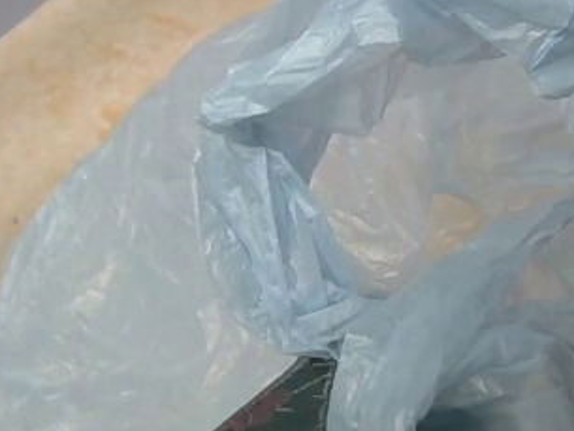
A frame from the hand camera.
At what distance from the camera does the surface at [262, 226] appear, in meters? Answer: ~0.107 m
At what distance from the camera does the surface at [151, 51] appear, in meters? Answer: ~0.724 m
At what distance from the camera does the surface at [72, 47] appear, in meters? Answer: ~0.761 m
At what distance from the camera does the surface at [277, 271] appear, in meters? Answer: ~0.104 m
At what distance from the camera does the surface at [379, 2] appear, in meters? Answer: ~0.106 m
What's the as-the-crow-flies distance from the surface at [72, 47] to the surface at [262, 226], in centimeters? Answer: ~69.8 cm
